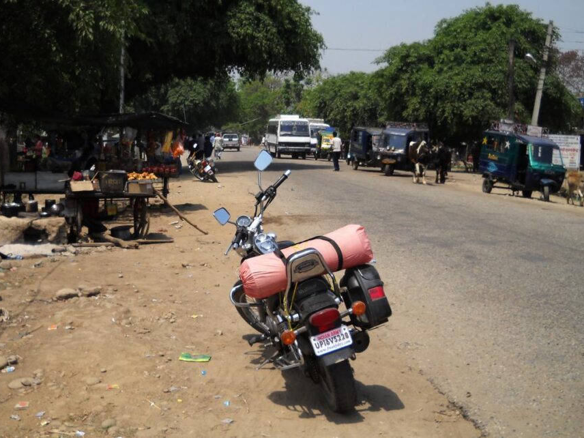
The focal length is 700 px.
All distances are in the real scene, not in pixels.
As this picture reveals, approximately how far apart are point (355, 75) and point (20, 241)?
188 ft

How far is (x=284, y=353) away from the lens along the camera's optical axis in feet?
17.2

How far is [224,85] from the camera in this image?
69.9 m

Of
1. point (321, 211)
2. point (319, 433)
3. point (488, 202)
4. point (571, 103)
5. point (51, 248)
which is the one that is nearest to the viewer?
point (319, 433)

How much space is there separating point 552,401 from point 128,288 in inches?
198

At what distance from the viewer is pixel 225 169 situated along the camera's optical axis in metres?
32.9

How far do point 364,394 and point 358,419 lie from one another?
1.45ft

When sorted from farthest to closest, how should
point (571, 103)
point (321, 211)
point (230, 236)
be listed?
point (571, 103), point (321, 211), point (230, 236)

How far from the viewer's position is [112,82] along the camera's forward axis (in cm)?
1653

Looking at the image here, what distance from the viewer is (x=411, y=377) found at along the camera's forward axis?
18.6ft

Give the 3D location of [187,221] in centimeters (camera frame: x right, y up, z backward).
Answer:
(-181, -4, -1220)

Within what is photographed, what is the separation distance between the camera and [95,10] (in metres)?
12.4

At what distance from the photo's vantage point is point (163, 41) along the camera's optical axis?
2667 cm

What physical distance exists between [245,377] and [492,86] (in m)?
35.3

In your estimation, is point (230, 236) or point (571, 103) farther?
point (571, 103)

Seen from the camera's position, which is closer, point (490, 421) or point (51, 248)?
point (490, 421)

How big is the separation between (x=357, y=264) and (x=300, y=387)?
44.6 inches

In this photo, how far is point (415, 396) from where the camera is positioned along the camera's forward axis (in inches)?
209

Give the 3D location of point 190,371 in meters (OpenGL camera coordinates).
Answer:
(-0.84, -1.26, -5.80)

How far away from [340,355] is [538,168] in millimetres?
19903

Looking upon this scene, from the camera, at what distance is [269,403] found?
17.1ft

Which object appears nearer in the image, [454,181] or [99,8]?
[99,8]

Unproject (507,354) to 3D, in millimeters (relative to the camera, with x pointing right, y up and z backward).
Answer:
(1872, -1178, -6092)
